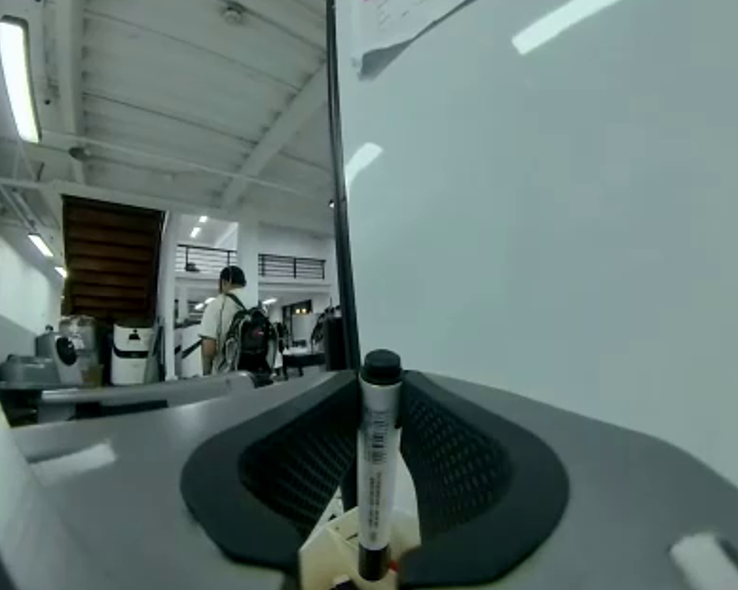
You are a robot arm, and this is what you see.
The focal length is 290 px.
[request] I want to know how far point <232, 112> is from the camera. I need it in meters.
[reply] approx. 1.897 m
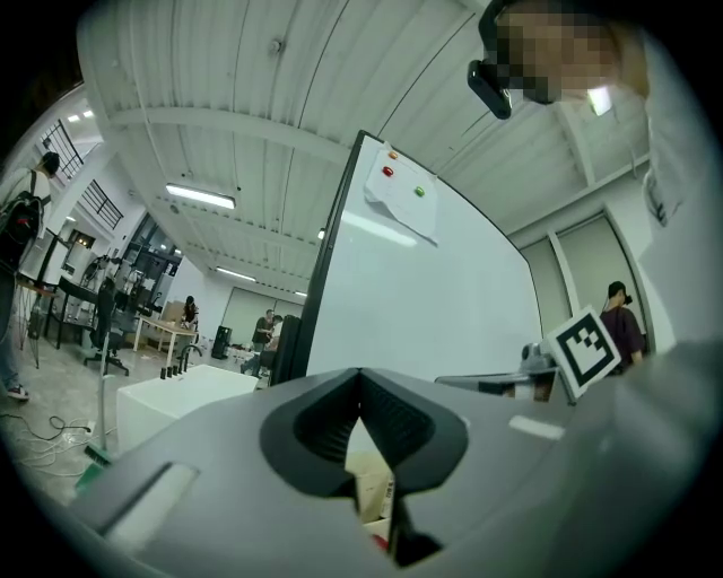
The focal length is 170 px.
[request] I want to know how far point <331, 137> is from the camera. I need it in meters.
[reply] approx. 1.274 m
